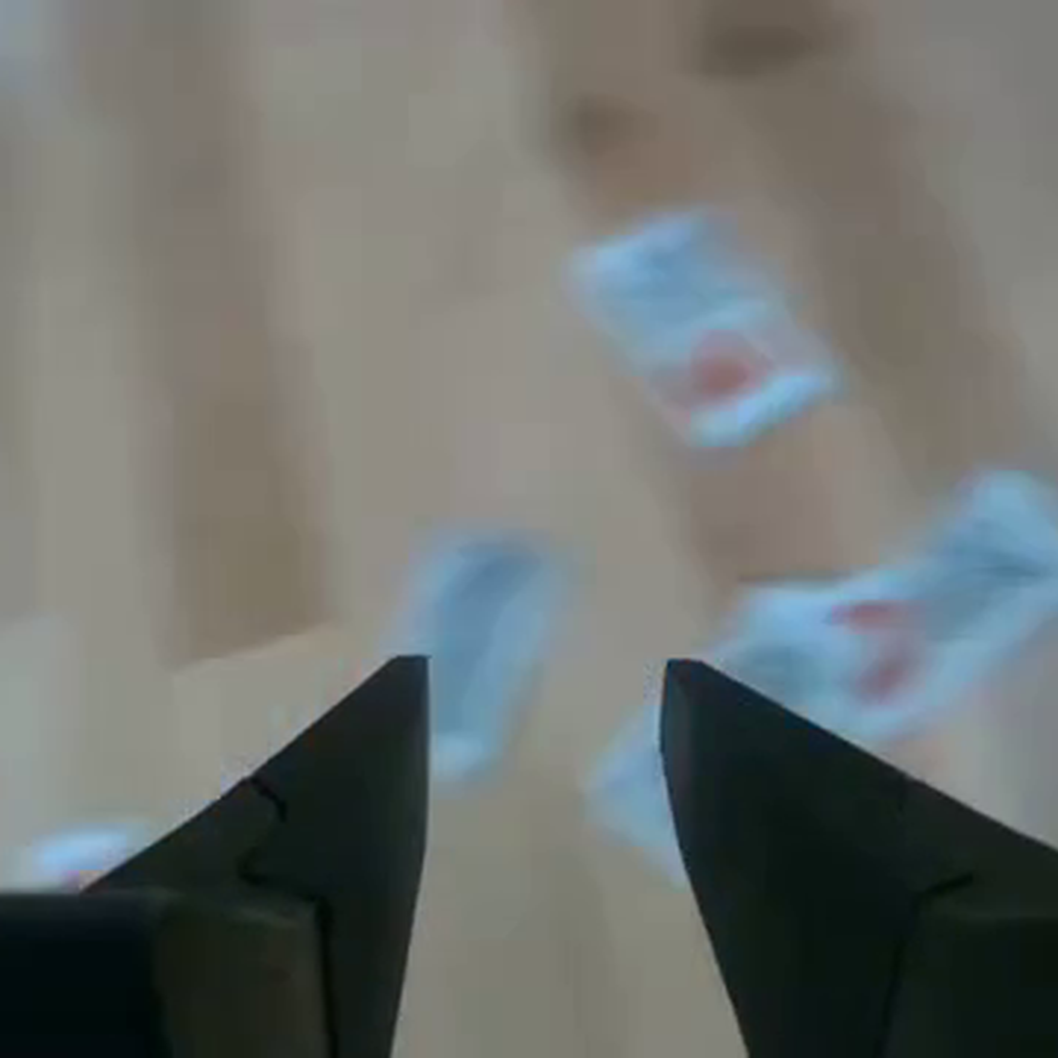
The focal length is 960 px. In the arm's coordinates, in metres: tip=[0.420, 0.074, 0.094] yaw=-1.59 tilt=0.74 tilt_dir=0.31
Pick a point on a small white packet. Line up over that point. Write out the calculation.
Small white packet: at (733, 365)
Spot straight below the gripper: (648, 773)
Gap right in the image ≈ 0.025 m
Gap up in the image ≈ 0.094 m
Image right, in the arm's axes = (cos(yaw), sin(yaw)) = (cos(-1.59), sin(-1.59)) = (-0.019, -1.000)
Image up, in the arm's axes = (-sin(yaw), cos(yaw)) = (1.000, -0.019)
Move = gap right × image right + gap up × image up = 0.025 × (-0.019, -1.000) + 0.094 × (1.000, -0.019) = (0.094, -0.027) m
Goal = tip + move = (0.420, 0.074) + (0.094, -0.027) = (0.514, 0.047) m
Length of the move = √(0.094² + (-0.027)²) = 0.098 m
Lined up before moving (within 0.02 m)? 0.098 ≥ 0.02, so no
